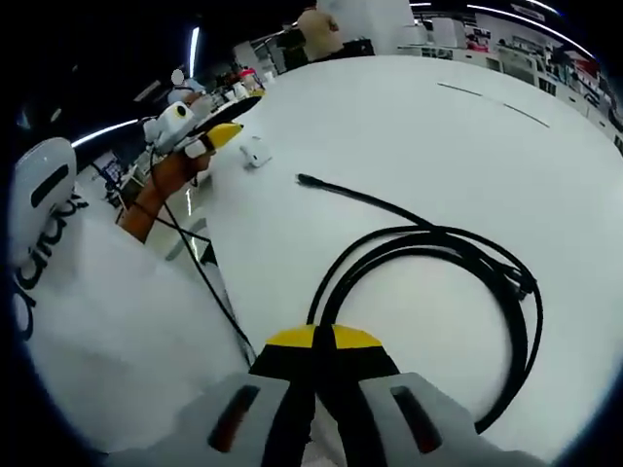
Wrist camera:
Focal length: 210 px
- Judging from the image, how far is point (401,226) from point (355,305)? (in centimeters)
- Roughly 7 centimeters.
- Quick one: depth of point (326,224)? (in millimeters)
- It's roughly 182 millimeters from the lens.
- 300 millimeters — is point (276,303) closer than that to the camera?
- Yes
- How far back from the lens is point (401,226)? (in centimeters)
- About 16 centimeters from the camera.
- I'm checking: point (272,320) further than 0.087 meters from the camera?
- Yes
